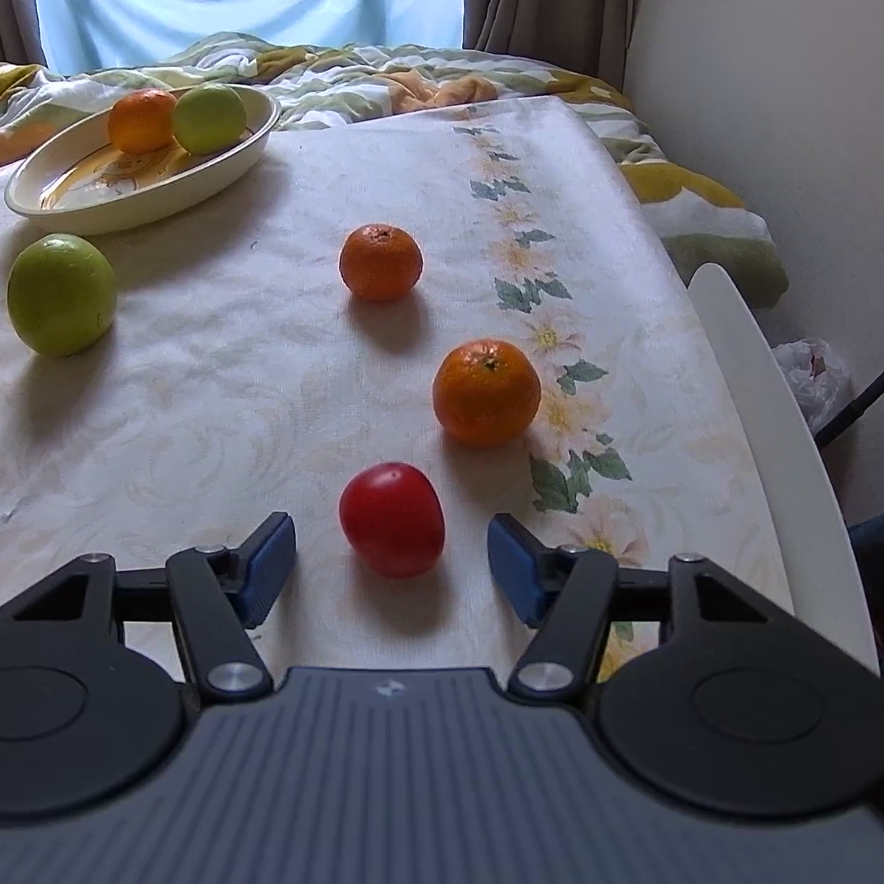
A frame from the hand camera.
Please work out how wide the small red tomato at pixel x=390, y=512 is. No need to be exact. 3 centimeters
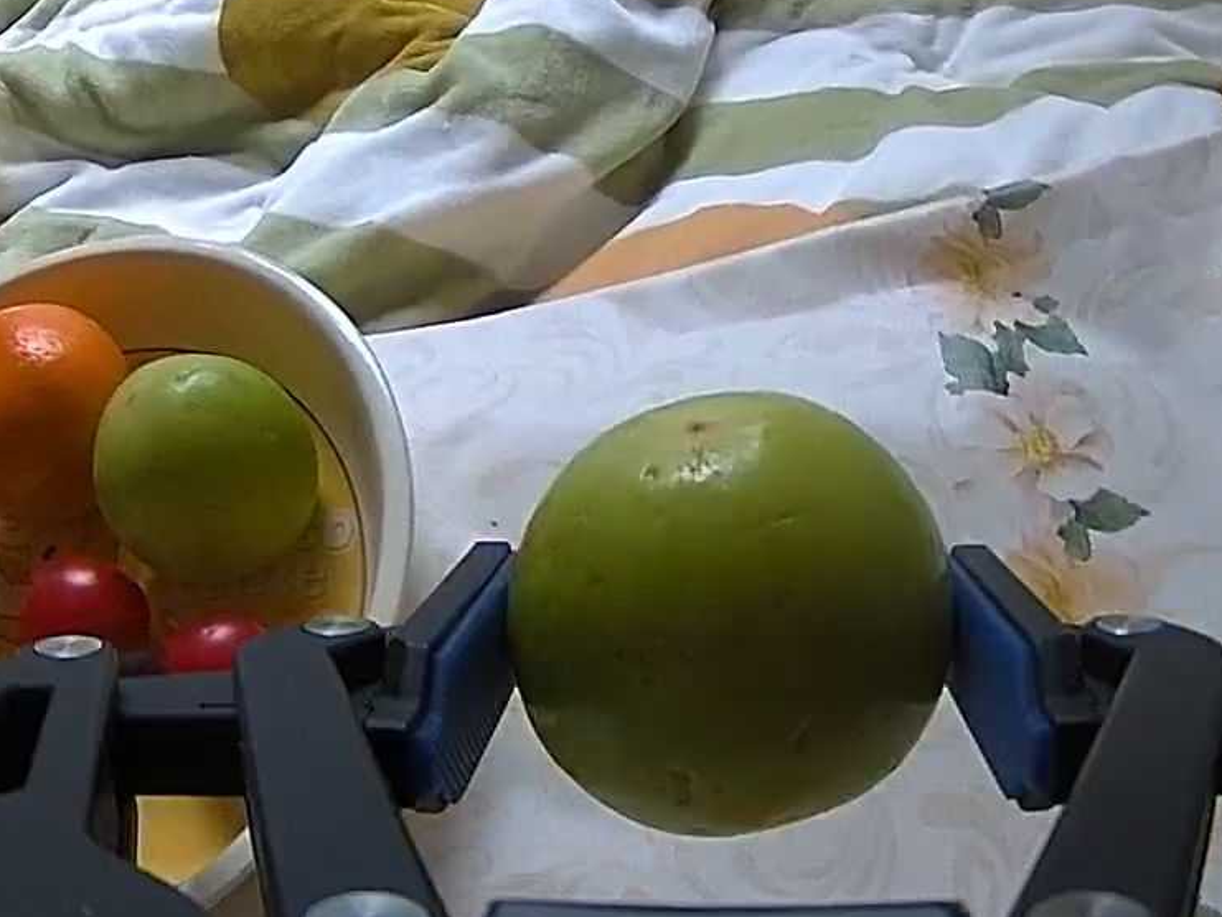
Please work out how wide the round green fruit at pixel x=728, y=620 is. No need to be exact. 4 centimeters
